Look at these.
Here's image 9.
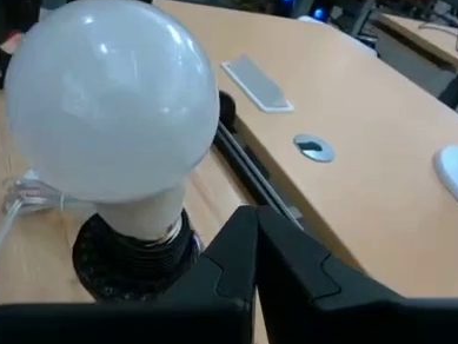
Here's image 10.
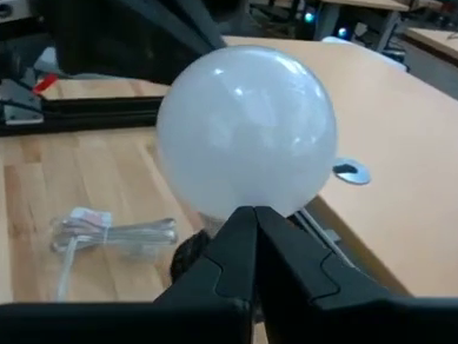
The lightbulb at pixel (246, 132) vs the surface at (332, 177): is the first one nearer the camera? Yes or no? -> yes
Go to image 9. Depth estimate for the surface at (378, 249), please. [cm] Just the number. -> 51.0
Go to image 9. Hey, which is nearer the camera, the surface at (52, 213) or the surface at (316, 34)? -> surface at (52, 213)
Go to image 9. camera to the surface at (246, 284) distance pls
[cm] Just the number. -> 6.6
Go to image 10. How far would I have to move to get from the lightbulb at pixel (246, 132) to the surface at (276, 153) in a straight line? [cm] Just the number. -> 1.1
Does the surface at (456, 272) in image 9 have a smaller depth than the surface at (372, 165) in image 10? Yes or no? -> yes
